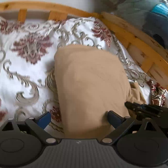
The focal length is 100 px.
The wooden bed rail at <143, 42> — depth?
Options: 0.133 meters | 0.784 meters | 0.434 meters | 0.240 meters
0.434 meters
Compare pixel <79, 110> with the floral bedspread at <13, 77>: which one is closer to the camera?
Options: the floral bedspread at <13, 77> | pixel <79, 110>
pixel <79, 110>
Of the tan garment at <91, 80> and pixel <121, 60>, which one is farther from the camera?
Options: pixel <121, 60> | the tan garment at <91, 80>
pixel <121, 60>
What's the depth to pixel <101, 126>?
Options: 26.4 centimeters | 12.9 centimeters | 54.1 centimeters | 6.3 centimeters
12.9 centimeters
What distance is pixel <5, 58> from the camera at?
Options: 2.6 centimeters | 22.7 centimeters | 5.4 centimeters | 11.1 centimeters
22.7 centimeters
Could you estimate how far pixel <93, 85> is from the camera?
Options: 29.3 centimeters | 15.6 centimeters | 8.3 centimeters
15.6 centimeters
